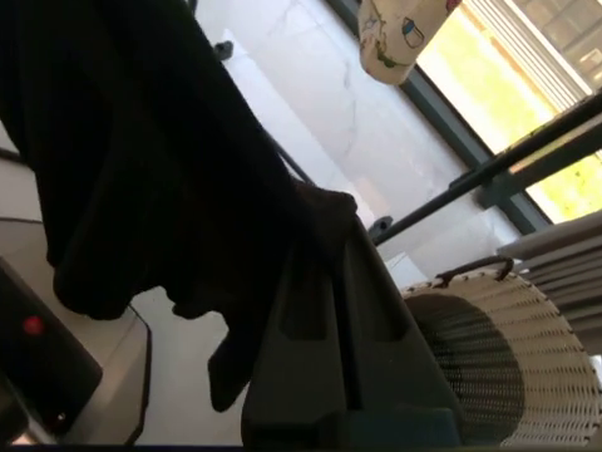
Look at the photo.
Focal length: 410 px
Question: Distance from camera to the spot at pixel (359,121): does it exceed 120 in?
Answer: No.

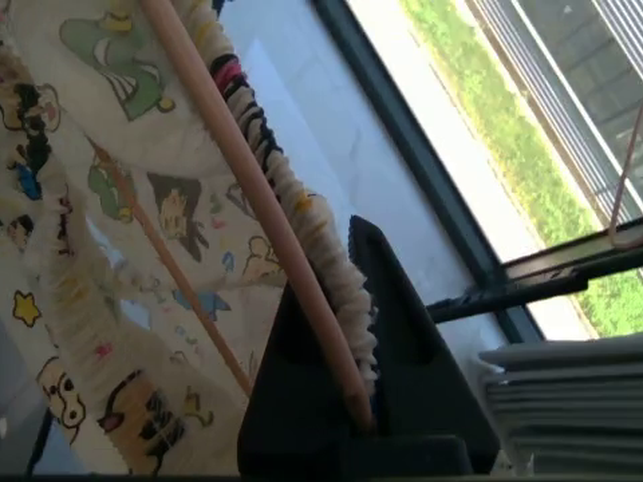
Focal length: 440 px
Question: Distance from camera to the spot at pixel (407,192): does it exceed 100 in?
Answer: No.

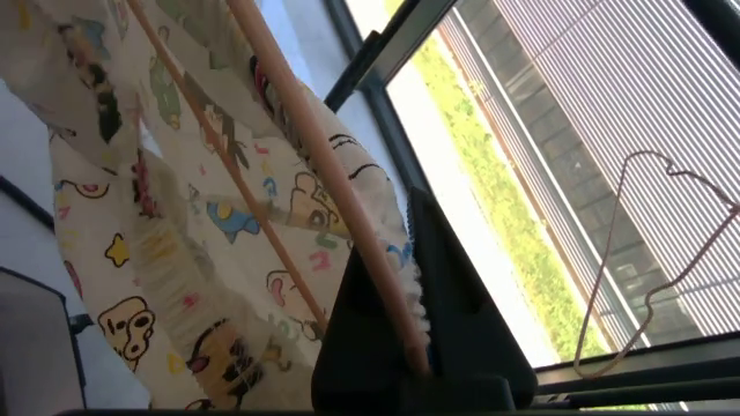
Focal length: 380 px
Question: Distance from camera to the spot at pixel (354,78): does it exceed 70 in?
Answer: No.

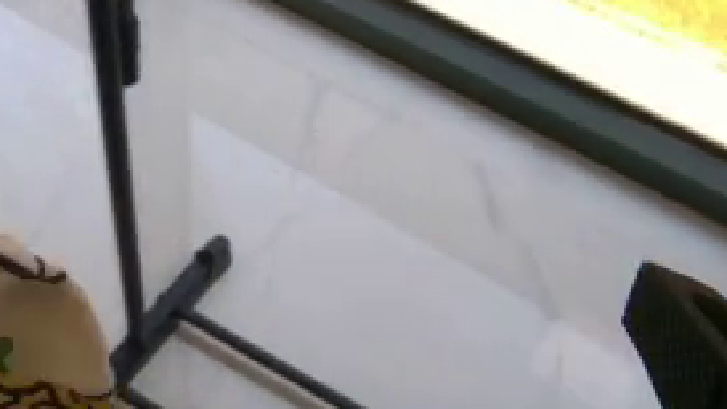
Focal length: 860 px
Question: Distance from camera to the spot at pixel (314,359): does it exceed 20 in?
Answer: Yes.

